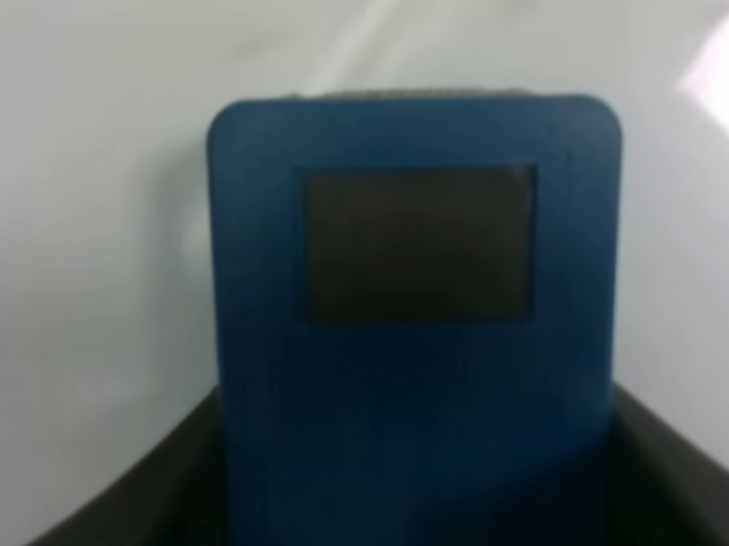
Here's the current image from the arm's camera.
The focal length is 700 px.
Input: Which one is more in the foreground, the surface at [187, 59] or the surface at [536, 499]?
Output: the surface at [536, 499]
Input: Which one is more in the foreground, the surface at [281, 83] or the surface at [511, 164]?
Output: the surface at [511, 164]
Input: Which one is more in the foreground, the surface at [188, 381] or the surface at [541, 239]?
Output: the surface at [541, 239]
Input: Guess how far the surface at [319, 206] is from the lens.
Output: 8.4 cm
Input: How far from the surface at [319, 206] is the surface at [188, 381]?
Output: 8.1 cm
